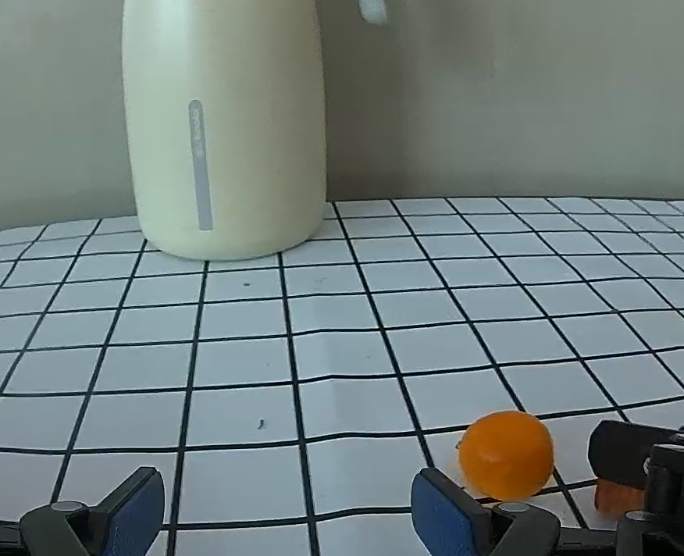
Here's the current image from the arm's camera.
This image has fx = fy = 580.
the spot at pixel (105, 412) camera distance: 23.0 cm
the spot at pixel (364, 465) camera distance: 20.7 cm
the spot at pixel (463, 76) camera distance: 47.0 cm
the spot at pixel (151, 102) camera distance: 32.5 cm
the spot at pixel (285, 250) camera distance: 37.7 cm
the spot at pixel (479, 237) camera distance: 40.7 cm
the spot at pixel (175, 171) camera range: 33.6 cm
